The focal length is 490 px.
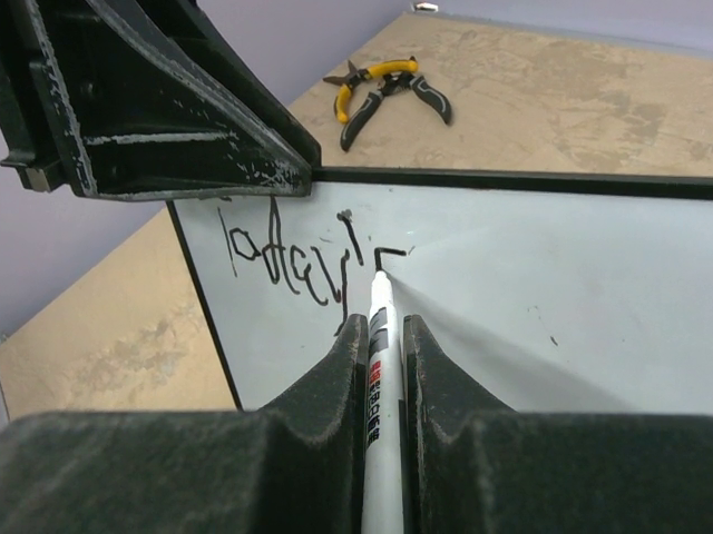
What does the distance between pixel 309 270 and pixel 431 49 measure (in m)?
0.510

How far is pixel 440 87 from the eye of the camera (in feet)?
1.864

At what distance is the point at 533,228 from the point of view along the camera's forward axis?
150 millimetres

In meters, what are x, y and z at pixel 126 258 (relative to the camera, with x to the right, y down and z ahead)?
(-0.273, -0.010, 0.598)

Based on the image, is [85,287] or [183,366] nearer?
[183,366]

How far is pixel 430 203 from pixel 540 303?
5.2 centimetres

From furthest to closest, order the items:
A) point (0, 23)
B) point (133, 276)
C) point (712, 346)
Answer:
point (133, 276) > point (0, 23) > point (712, 346)

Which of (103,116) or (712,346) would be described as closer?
(712,346)

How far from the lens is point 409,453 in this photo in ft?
0.310

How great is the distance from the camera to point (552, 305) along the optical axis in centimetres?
15.9

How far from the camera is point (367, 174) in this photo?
0.180 meters

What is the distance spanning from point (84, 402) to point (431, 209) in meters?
0.442

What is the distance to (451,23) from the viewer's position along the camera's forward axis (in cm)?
65.2

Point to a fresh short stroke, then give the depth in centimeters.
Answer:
(379, 259), 19.7 centimeters

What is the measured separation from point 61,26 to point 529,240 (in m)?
0.166

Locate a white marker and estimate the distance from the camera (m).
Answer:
[380, 334], 0.140 m

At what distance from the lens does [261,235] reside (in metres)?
0.231

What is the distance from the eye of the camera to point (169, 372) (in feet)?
1.498

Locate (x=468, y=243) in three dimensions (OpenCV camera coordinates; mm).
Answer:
(40, -8, 168)
